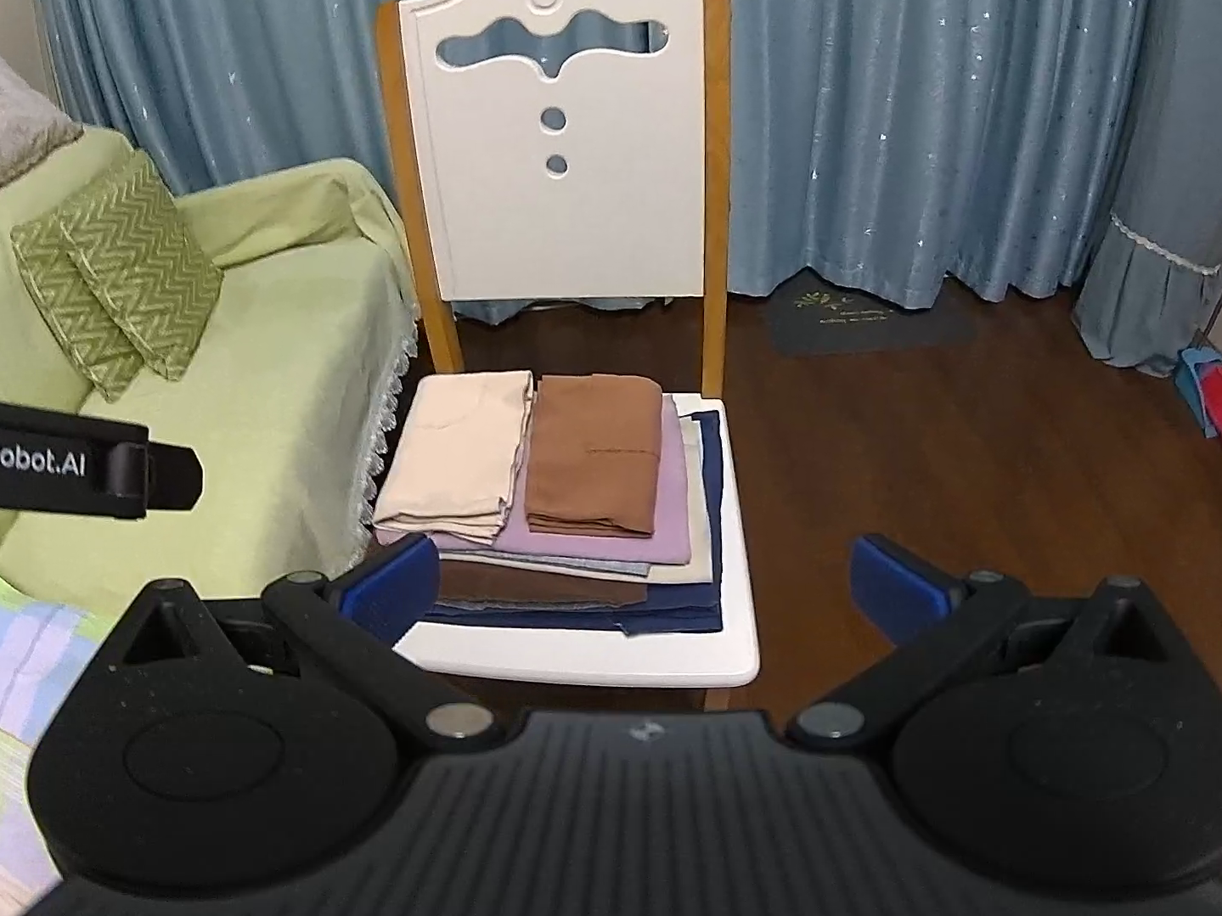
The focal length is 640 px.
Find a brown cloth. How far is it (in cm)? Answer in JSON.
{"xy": [592, 469], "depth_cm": 53.3}
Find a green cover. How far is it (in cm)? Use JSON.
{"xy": [130, 244], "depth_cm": 80.3}
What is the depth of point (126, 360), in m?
0.860
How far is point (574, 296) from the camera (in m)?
0.759
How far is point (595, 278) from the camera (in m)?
0.746
